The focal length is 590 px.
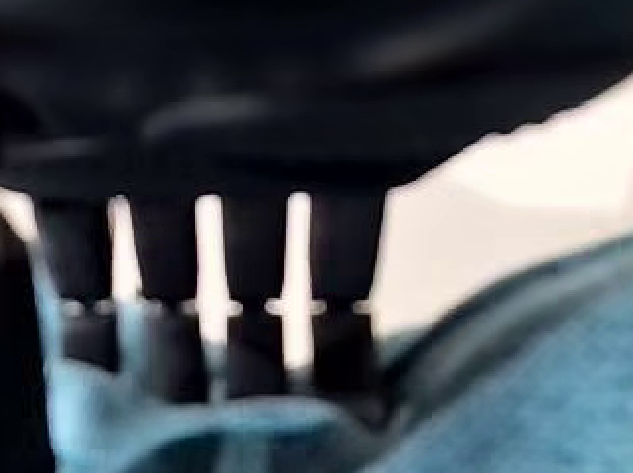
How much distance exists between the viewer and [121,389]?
0.115 meters

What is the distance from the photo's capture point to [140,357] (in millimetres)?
125

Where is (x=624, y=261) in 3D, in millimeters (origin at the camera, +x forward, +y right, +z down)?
(99, 47, 4)

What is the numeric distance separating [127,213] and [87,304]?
0.024m

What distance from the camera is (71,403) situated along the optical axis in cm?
10.6

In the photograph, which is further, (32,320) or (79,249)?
(79,249)

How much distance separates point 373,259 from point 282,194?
0.038 metres

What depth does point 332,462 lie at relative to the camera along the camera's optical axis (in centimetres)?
9.3

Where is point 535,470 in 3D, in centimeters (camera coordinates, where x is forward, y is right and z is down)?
(8.1, 2.9, 3.2)

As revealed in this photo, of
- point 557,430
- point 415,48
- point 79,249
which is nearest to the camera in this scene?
point 415,48

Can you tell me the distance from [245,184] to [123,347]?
0.204ft

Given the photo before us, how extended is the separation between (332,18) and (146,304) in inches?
3.59

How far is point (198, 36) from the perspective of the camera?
5.2cm

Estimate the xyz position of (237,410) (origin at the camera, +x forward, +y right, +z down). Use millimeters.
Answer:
(100, -14, 31)

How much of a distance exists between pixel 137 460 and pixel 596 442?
2.64 inches

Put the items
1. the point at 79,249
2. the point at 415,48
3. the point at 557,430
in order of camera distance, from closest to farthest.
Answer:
the point at 415,48 → the point at 557,430 → the point at 79,249

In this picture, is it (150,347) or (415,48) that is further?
(150,347)

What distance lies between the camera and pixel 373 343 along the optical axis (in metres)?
0.127

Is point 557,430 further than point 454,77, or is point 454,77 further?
point 557,430

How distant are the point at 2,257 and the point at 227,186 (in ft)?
0.101

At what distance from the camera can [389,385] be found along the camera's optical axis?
0.123 metres

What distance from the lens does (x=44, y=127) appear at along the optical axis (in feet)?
0.198

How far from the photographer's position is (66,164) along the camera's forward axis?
0.070 metres
